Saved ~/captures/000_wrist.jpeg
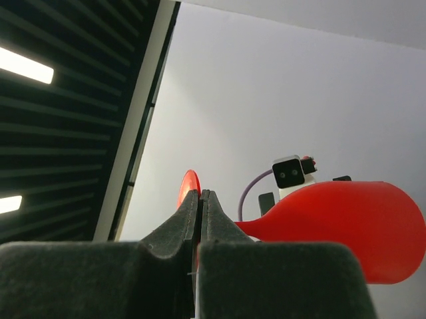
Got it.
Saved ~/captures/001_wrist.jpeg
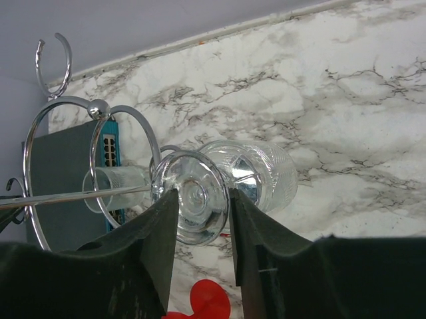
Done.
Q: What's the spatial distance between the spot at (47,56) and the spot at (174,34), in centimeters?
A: 28.3
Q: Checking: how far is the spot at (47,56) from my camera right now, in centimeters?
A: 52.0
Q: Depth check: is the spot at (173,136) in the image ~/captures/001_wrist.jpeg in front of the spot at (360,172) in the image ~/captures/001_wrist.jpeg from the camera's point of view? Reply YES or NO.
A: NO
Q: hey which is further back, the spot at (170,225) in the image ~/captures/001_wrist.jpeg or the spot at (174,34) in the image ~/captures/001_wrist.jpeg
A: spot at (174,34) in the image ~/captures/001_wrist.jpeg
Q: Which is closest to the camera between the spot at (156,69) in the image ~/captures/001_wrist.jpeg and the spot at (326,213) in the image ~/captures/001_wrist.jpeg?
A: spot at (326,213) in the image ~/captures/001_wrist.jpeg
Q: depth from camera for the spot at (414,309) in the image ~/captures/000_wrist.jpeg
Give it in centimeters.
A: 70.0
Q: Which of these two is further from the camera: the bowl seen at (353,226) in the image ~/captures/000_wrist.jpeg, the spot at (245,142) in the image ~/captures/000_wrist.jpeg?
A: spot at (245,142) in the image ~/captures/000_wrist.jpeg
